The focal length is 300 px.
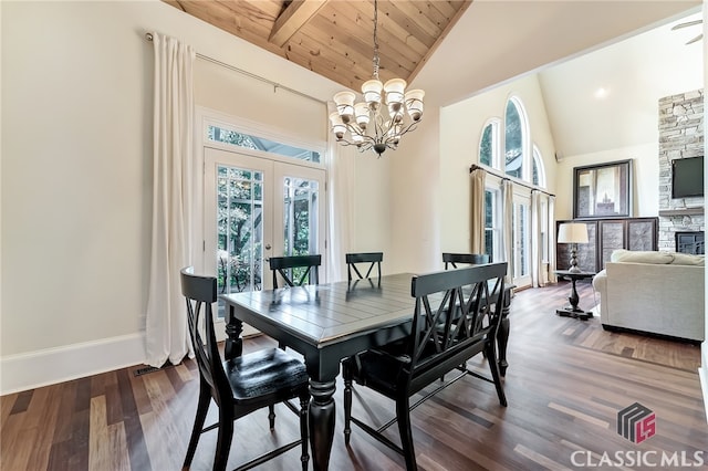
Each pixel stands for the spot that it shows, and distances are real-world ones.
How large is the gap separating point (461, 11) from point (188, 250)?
4.29 meters

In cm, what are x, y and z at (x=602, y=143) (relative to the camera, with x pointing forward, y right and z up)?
(767, 635, 236)

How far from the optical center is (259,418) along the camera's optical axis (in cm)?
187

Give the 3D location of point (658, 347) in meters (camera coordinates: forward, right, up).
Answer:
(3.01, 3.06, -1.13)

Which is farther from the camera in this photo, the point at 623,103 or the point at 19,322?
the point at 623,103

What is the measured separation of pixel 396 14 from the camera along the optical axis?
11.8 feet

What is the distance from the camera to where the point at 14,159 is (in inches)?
86.2

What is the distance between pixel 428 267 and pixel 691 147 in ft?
21.6

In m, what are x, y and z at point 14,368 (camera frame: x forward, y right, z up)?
(2.16, -2.44, -0.96)

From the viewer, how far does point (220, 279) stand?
3.15 meters

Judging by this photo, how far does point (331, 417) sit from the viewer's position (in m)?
1.21

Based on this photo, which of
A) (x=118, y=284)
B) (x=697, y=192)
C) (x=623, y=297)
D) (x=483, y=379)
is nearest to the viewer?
(x=483, y=379)

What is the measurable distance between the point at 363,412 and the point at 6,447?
193cm

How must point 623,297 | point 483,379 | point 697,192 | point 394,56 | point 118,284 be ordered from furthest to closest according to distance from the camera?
1. point 697,192
2. point 394,56
3. point 623,297
4. point 118,284
5. point 483,379

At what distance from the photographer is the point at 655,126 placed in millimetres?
6859

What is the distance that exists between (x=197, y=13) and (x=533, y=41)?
3.53 m

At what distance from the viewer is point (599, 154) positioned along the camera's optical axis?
782 cm

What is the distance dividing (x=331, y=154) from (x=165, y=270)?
238 centimetres

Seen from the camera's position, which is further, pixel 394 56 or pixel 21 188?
pixel 394 56

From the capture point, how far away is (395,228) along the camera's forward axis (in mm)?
4781

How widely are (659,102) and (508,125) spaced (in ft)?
11.2

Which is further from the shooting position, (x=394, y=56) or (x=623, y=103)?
(x=623, y=103)

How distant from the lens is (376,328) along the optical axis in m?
1.39
